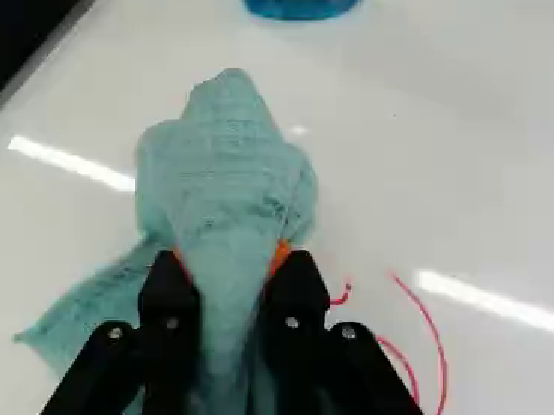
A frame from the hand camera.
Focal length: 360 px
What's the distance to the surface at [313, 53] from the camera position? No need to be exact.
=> 12 inches
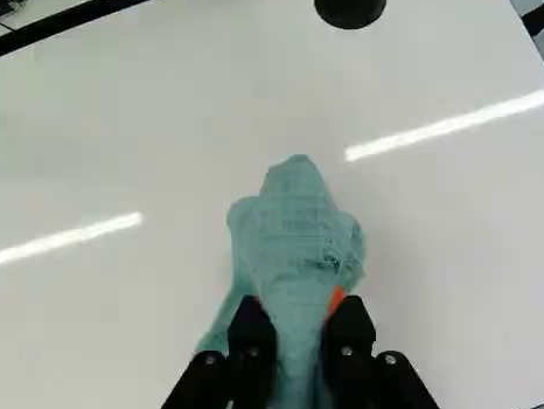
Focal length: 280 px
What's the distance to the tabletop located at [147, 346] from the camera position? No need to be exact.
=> 12 inches
